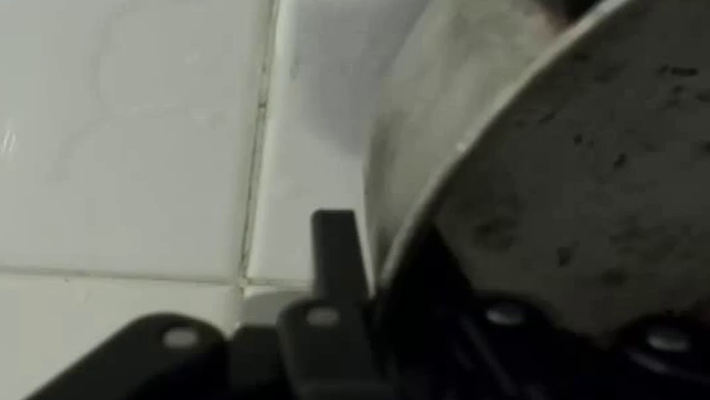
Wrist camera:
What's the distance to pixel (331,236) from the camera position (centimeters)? Approx. 15.6cm.
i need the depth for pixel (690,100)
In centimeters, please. Approx. 19.9cm.
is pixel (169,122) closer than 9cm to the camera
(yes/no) No.
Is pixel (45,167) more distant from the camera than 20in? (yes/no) No.
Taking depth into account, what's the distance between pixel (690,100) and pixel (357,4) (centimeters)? Approx. 6.6cm.
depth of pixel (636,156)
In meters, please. Approx. 0.205m.
